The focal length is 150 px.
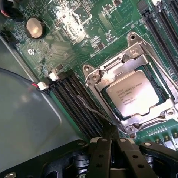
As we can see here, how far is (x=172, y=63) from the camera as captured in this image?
12.5 cm

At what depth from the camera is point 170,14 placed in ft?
0.38

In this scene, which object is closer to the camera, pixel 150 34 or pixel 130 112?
pixel 150 34

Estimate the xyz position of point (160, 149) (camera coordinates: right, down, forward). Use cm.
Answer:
(4.8, 4.1, 9.4)

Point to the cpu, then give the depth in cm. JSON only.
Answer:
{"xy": [130, 92], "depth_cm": 14.4}

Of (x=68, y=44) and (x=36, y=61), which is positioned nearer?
(x=68, y=44)

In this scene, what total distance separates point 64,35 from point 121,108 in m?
0.10

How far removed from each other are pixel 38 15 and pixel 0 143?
0.13 m

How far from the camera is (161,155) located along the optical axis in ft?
0.29

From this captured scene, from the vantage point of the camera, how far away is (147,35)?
128 millimetres

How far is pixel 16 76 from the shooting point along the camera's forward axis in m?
0.16

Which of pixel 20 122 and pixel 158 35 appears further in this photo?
pixel 20 122

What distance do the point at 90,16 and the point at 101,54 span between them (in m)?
0.04

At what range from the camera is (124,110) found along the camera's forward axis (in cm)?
15.3

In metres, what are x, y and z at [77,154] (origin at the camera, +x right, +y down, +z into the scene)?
(-0.008, 0.044, 0.098)

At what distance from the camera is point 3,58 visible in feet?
0.54

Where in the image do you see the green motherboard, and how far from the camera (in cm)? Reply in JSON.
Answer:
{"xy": [73, 33], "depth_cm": 15.2}

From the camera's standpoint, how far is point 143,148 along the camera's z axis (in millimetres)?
98

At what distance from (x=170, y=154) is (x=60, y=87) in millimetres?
127
